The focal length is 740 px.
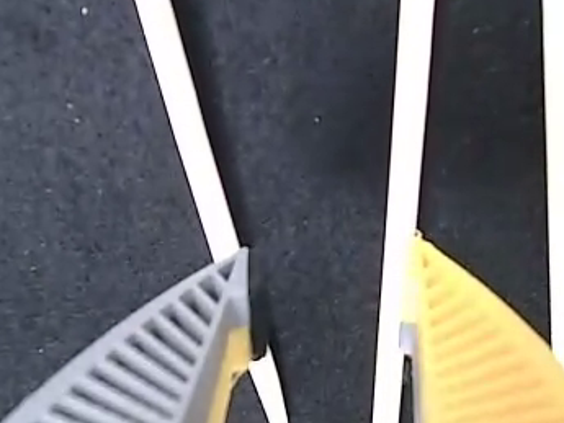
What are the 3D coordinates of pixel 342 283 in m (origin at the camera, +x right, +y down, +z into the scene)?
(0.012, 0.015, 0.152)

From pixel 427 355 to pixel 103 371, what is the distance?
43mm

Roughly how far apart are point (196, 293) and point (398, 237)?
0.049 meters

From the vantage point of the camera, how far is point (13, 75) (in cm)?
13.5

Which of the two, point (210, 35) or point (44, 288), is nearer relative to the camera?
point (210, 35)

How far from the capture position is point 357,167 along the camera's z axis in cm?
14.1

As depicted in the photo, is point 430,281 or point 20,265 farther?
point 20,265

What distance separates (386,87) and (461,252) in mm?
38

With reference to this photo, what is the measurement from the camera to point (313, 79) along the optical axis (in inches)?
5.26

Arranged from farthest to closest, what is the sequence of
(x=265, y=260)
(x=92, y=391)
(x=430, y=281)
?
(x=265, y=260) > (x=430, y=281) > (x=92, y=391)

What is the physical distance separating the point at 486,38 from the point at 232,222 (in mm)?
59

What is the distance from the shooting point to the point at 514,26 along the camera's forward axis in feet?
0.421

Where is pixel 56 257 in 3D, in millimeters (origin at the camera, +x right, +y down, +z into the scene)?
(-45, 9, 152)

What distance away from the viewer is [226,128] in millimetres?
138

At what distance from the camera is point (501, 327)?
106 mm

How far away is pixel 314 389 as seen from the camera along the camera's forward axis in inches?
6.47

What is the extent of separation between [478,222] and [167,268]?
0.063m

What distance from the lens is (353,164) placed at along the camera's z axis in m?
0.141

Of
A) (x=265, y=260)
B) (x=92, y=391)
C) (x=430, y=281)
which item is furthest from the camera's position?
(x=265, y=260)

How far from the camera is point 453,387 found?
97mm

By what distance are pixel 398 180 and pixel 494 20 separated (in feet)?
0.110

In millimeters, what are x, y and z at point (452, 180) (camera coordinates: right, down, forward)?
(33, -6, 142)
